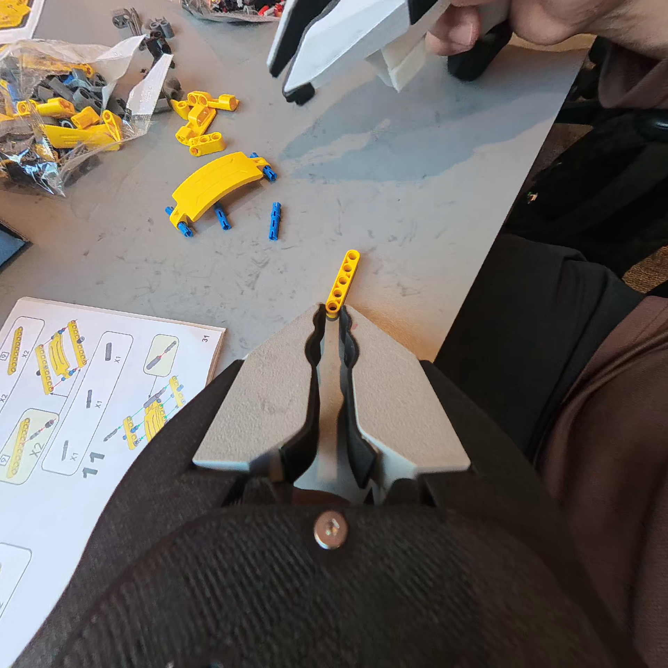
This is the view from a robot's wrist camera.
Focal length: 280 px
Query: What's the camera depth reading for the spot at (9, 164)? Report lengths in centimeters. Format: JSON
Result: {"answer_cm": 18.0}
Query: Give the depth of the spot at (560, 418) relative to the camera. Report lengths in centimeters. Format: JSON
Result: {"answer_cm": 20.7}
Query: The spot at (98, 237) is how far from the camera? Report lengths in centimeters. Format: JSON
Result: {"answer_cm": 17.6}
